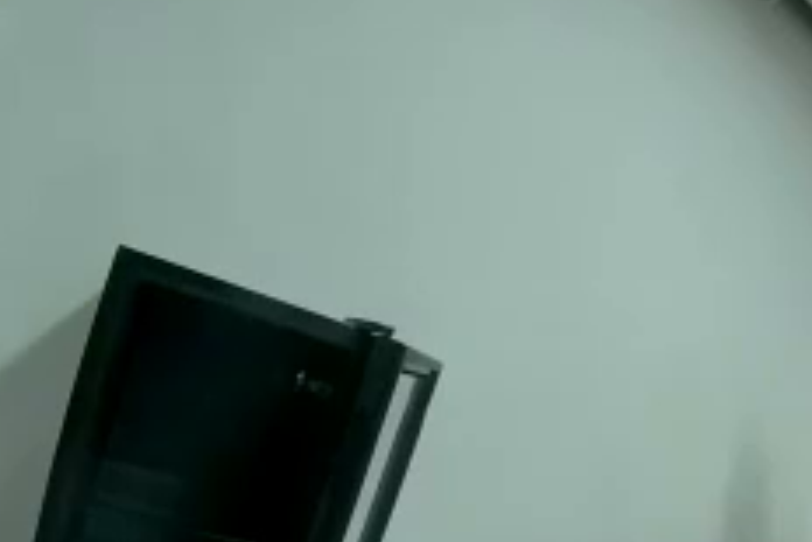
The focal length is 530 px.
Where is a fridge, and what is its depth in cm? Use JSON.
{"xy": [211, 459], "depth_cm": 97.6}
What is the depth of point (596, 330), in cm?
132.0
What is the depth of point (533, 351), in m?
1.269
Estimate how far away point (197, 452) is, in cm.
96.7
